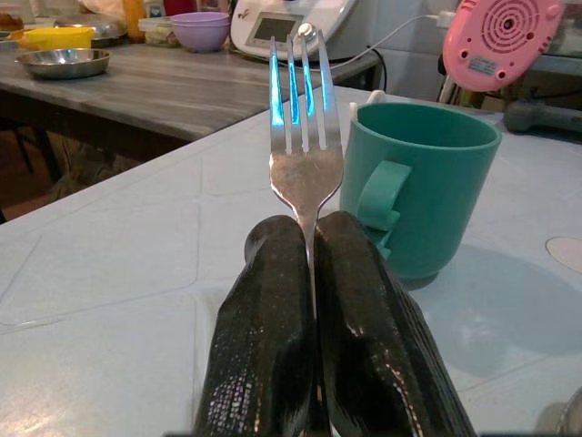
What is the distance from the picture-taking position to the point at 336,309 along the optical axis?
0.207 ft

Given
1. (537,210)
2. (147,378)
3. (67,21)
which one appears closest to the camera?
(147,378)

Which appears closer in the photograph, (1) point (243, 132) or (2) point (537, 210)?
(2) point (537, 210)

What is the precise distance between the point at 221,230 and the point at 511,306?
0.190m

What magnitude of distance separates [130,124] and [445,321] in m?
0.473

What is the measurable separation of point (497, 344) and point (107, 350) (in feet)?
0.636

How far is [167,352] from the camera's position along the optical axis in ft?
0.587

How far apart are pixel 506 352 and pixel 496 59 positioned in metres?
0.454

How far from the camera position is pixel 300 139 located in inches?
4.91

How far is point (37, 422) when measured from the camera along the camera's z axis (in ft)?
0.488

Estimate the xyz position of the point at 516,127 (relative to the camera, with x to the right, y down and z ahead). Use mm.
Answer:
(291, -109, 483)

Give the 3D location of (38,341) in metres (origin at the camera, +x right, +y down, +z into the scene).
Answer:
(-0.123, 0.063, 0.181)

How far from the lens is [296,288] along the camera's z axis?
0.064 m

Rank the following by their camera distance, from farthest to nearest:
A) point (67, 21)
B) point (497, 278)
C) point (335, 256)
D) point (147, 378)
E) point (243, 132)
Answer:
point (67, 21) → point (243, 132) → point (497, 278) → point (147, 378) → point (335, 256)

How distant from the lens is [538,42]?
48.6cm

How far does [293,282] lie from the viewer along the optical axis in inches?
2.58

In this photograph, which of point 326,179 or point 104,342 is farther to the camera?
point 104,342

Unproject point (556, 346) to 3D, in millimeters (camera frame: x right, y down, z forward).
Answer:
(136, 69, 191)

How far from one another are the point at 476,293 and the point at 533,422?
0.077 meters

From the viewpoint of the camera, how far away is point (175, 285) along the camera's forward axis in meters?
0.218

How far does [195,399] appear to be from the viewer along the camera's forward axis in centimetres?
16.0

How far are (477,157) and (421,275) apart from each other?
73mm

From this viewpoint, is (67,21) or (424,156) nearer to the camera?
(424,156)
